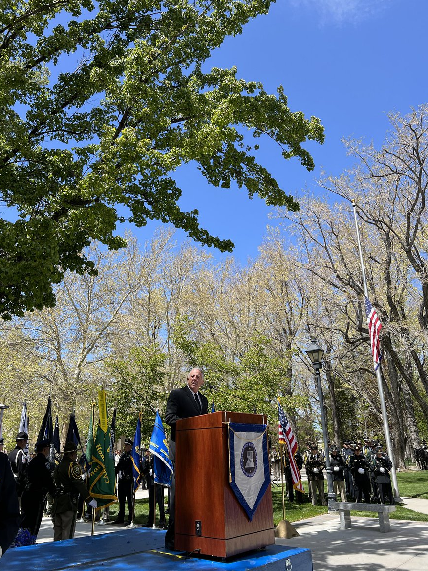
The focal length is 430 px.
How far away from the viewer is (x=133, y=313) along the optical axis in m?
29.2

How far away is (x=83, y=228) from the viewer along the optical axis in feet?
27.2

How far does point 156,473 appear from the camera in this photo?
770cm

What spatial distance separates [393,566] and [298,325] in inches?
861

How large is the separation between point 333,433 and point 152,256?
1089 inches

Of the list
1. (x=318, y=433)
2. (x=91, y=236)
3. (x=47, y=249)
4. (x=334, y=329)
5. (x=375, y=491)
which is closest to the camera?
(x=47, y=249)

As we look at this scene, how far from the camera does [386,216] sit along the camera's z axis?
19.1 metres

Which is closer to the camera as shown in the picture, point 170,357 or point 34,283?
point 34,283

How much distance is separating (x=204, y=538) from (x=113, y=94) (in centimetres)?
764

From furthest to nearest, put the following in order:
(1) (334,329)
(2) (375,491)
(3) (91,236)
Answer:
(1) (334,329) → (2) (375,491) → (3) (91,236)

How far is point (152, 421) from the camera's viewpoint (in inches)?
612

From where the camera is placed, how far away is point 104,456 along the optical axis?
362 inches

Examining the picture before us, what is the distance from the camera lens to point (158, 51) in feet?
28.5

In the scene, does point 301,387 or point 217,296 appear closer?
point 217,296

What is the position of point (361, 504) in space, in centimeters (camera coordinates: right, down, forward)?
(336, 497, 975)

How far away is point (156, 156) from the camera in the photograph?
7.86m

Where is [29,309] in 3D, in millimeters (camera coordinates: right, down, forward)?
(-3379, 434, 7864)

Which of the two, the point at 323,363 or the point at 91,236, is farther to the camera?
the point at 323,363

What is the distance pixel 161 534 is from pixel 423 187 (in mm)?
16465

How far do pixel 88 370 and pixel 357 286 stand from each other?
52.3ft

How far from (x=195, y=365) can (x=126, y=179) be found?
10.8 m

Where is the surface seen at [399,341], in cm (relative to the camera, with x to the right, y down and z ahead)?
(832, 250, 1920)

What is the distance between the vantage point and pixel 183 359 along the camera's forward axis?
84.0 ft
